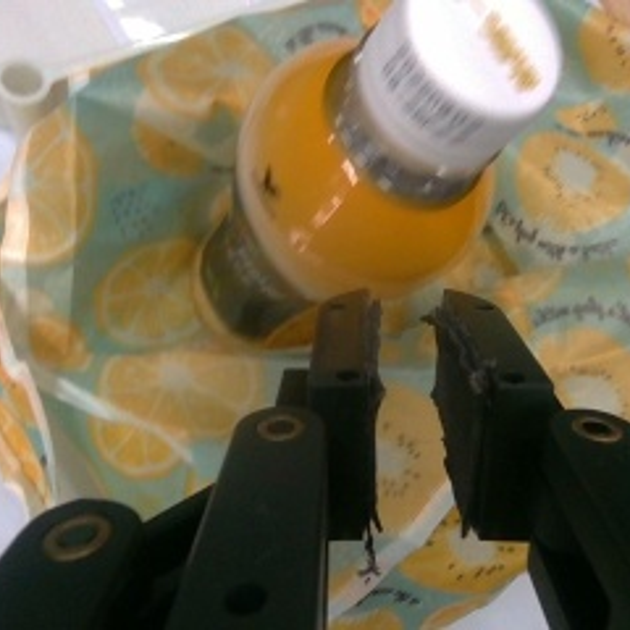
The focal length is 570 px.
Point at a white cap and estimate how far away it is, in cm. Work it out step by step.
Position in the image: (458, 61)
Opposite edges: (358, 86), (555, 86)
Span in pixels = 555 − 358 = 197 px
Actual span ≈ 3.2 cm
Distance = focal length × actual span ÷ span in pixels = 570 × 3.2 ÷ 197 = 9.3 cm
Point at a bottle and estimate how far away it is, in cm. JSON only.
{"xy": [384, 116], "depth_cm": 9.4}
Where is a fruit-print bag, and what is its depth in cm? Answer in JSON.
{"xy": [626, 258], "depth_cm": 20.6}
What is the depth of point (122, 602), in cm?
5.3
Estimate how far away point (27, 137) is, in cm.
16.9
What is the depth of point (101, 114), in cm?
16.3
